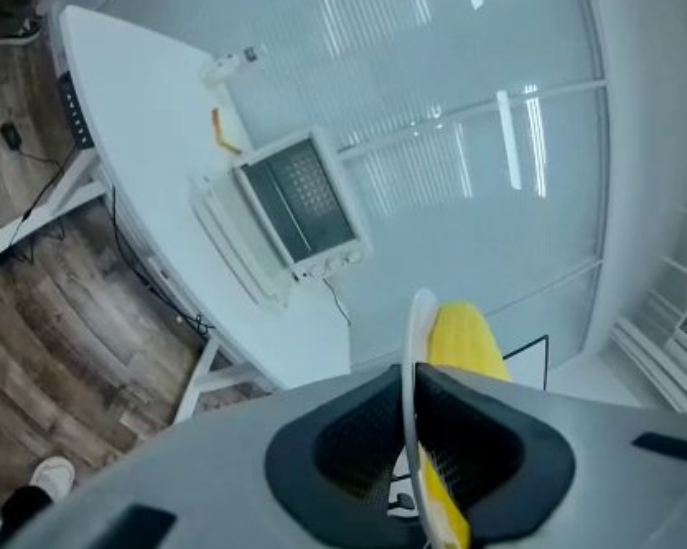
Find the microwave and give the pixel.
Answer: (294, 205)
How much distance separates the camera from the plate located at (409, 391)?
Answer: 9.9cm
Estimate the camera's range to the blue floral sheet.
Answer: Not in frame
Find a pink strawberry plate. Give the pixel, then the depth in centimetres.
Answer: Not found
